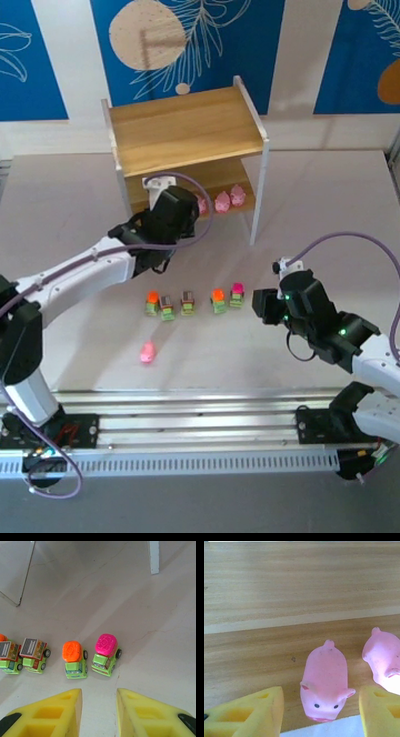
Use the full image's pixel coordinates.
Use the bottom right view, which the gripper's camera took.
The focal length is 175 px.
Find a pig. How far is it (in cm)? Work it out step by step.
Pixel: (325, 677)
Edge pixels: (314, 649), (335, 719)
Size in the image = sqrt((335 - 314)**2 + (719 - 649)**2) = 73 px
Physical size ~ 4.6 cm
Depth = focal length * physical size / size in the image = 175 * 4.6 / 73 = 11.0 cm
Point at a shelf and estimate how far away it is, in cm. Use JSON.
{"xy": [264, 590], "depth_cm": 16.5}
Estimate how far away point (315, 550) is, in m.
0.20
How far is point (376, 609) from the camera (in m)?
0.17
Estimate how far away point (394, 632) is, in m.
0.16
